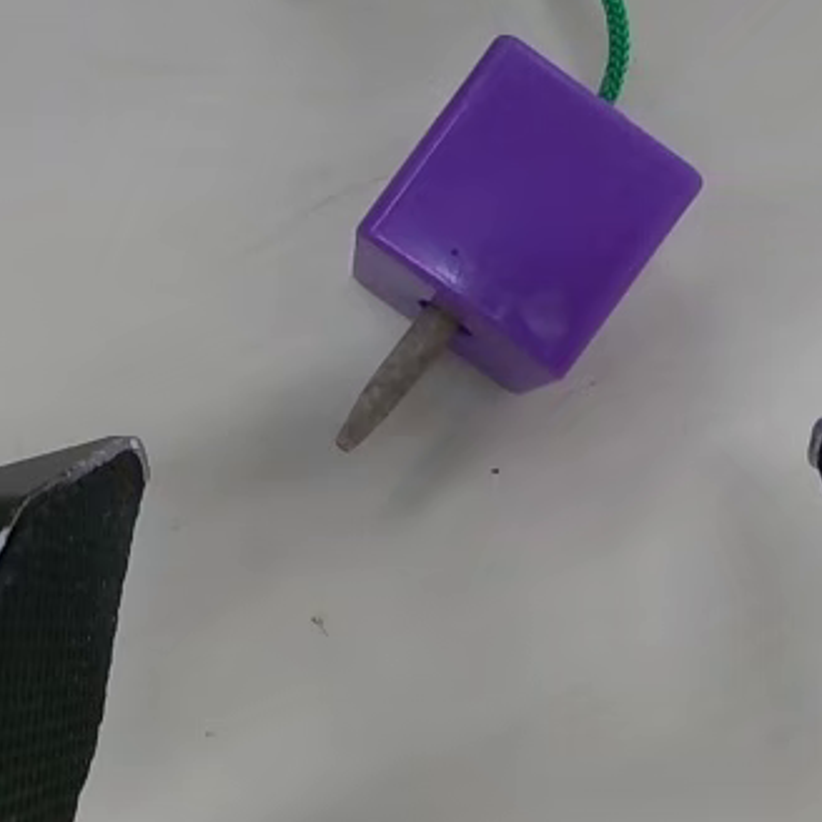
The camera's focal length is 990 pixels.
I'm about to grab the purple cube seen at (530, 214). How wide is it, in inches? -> 1.1 inches
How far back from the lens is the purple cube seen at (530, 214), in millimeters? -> 111 millimeters
